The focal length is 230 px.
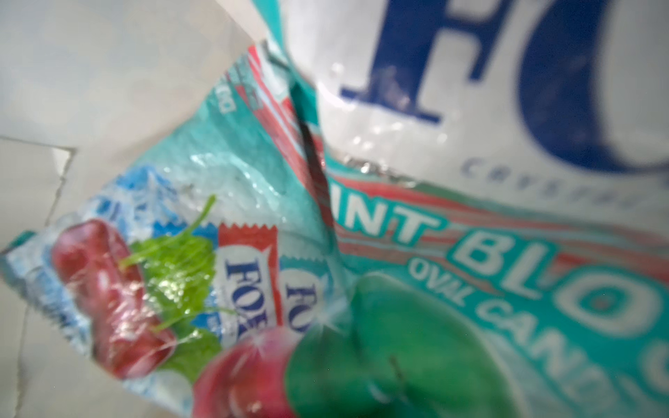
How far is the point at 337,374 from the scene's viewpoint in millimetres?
68

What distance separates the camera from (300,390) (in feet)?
0.349

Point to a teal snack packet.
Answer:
(470, 289)

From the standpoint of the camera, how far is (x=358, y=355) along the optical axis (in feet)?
0.316

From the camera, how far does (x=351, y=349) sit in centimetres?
9.9

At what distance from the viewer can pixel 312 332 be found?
0.412 feet
